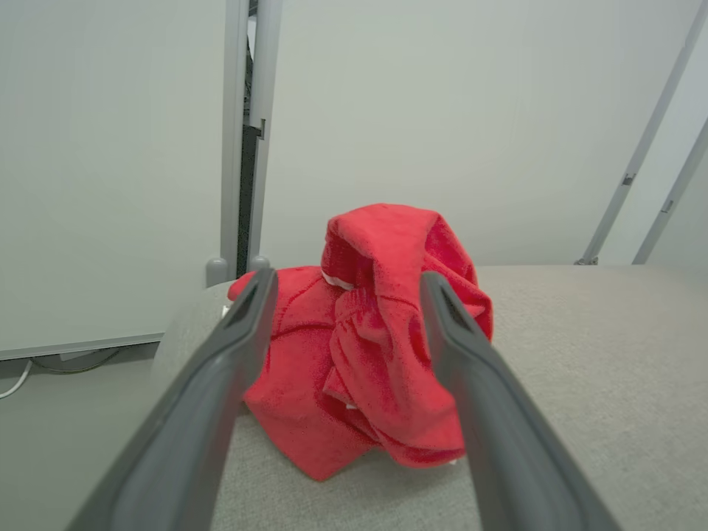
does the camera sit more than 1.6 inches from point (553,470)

yes

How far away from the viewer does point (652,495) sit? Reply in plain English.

It's 9.3 inches away.

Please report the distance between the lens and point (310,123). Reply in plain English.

The camera is 24.7 inches from point (310,123).

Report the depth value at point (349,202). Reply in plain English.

Looks like 29.0 inches.

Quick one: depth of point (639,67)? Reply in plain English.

34.3 inches.

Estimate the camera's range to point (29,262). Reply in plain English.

Around 21.7 inches.

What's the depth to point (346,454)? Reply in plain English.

8.4 inches or so.

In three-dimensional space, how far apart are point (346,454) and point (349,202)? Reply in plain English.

~22.6 inches

